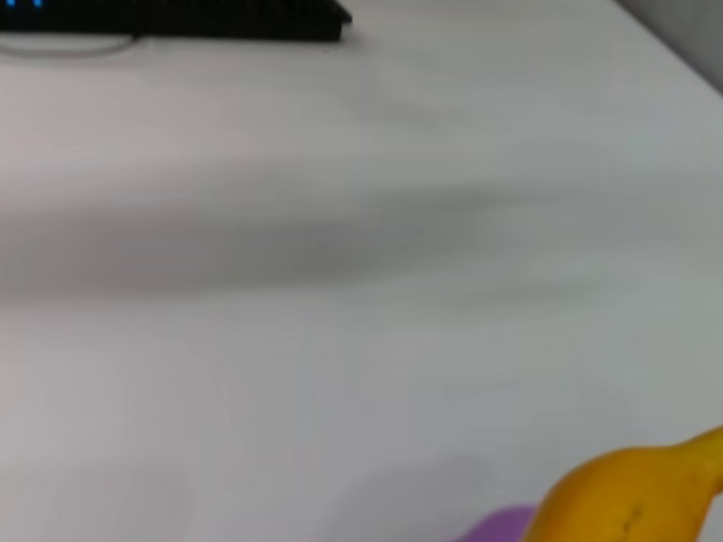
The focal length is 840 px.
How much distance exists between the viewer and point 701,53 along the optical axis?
69.0cm

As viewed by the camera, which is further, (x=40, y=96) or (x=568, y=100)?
(x=568, y=100)

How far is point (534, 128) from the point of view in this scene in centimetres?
54.8

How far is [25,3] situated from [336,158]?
21.8 centimetres

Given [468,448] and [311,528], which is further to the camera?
[468,448]

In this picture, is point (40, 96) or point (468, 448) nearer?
point (468, 448)

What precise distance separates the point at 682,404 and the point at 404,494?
0.483 ft

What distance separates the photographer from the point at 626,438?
14.00 inches

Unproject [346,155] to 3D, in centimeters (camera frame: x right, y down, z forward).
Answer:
(-0.9, -6.6, 48.0)

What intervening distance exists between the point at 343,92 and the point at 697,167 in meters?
0.237

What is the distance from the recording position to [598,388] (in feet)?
1.236

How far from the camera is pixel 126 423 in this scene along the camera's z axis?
12.41 inches

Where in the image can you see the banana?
(616, 541)

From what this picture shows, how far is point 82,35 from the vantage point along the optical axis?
535 millimetres

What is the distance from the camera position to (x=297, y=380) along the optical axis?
347 mm

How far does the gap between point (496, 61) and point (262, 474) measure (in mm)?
404

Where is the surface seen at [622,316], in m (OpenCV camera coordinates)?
(0.131, 0.023, 0.419)

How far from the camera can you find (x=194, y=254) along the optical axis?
393mm
